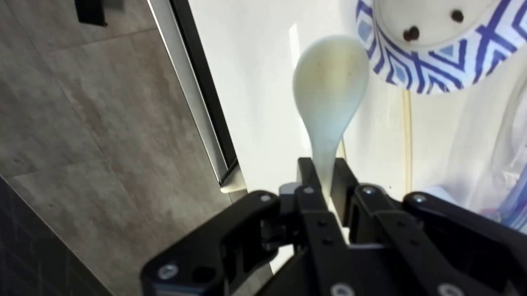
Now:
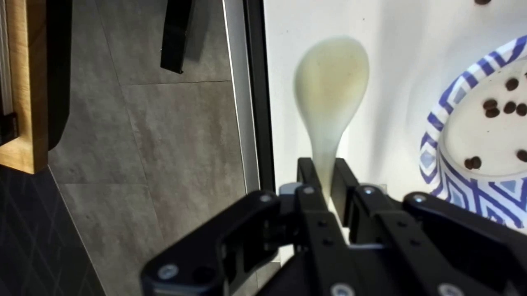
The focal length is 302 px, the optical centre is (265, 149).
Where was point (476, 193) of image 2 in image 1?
[417, 64]
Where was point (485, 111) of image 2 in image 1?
out of view
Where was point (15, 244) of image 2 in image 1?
out of view
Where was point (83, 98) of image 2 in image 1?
[1, 78]
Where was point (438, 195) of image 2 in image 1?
[380, 69]
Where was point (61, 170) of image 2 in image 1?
[4, 163]
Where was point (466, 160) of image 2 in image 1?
[404, 32]
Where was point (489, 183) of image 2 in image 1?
[429, 53]
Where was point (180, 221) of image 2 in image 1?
[150, 187]
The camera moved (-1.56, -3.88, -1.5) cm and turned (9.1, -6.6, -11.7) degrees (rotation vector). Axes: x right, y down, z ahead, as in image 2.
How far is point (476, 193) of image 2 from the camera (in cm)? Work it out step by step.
Match in image 1: (417, 64)
Lens distortion: small
With the camera's turn undone = (417, 64) rotated by (-9.1, 6.6, 11.7) degrees = (469, 147)
Shift in y = 147 - 193 = -46 px
Pixels from centre = 147 - 149 = -2 px
Depth = (focal length * move down - pixels from centre * move ahead) / shift = (302 * (-3.88) - (-2) * (-1.5)) / (-46) = (-1171.76 - 3) / (-46) = -1174.76 / (-46) = 25.5 cm
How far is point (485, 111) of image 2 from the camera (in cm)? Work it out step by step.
Match in image 1: out of view, so can't triangulate
Depth by eye ~ 23.6 cm
